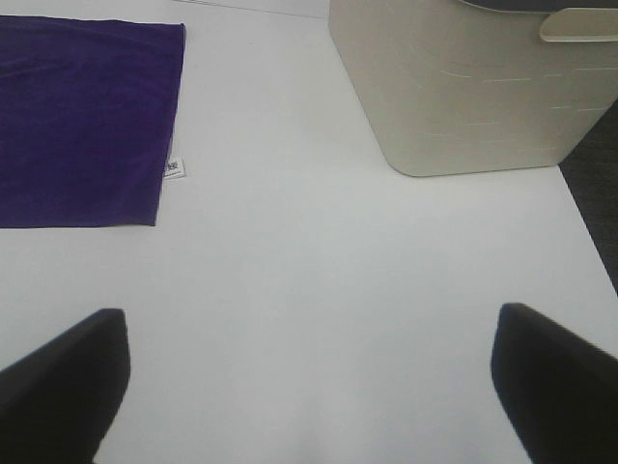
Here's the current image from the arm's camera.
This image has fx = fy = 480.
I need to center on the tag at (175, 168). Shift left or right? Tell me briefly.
Looks like left.
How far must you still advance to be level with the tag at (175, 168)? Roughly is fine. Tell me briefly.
Something like 339 mm.
